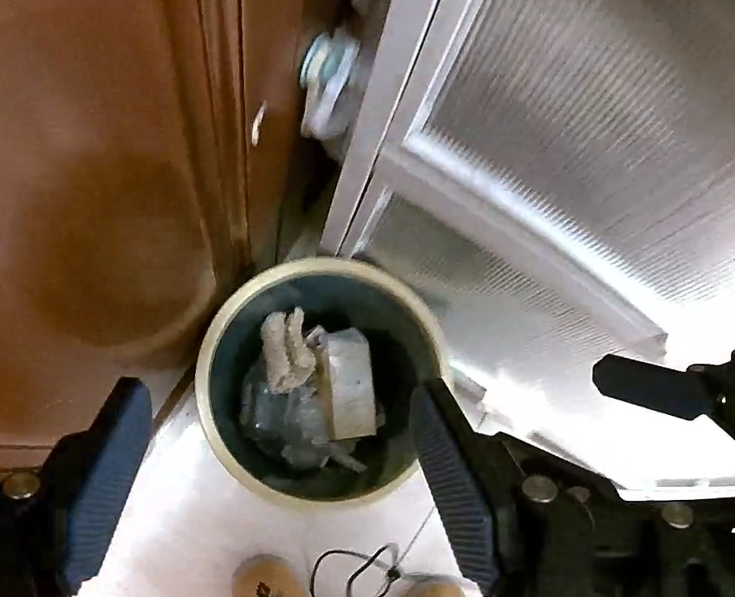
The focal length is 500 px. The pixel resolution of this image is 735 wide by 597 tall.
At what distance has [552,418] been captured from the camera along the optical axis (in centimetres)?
57.4

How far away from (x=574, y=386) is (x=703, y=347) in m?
0.18

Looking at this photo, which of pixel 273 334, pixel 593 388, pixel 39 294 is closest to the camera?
pixel 39 294

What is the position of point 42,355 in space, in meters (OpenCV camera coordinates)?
(-0.150, 0.029, 0.200)

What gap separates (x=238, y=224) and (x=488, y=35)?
0.764ft

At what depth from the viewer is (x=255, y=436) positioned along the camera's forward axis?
0.57 metres

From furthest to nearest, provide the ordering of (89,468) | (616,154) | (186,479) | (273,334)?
(186,479) > (273,334) > (616,154) > (89,468)

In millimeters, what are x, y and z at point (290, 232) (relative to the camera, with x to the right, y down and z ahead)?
(-80, -68, 519)

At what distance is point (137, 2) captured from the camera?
12.3 centimetres

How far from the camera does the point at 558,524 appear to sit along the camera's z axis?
0.07 m

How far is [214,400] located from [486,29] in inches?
14.75

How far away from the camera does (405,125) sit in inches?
10.98

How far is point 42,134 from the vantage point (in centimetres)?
12.1

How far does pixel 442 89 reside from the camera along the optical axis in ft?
0.83

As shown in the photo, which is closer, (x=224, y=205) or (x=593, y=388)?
(x=224, y=205)

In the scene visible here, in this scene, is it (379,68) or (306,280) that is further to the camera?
(306,280)

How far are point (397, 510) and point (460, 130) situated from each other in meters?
0.55

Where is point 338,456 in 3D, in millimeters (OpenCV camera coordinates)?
(-29, 178, 552)

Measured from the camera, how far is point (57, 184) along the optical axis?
143 mm

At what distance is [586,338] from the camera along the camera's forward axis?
37.4 centimetres

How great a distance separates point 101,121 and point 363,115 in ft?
0.56

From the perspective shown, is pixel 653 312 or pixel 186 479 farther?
pixel 186 479

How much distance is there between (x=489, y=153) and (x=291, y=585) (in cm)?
56.3
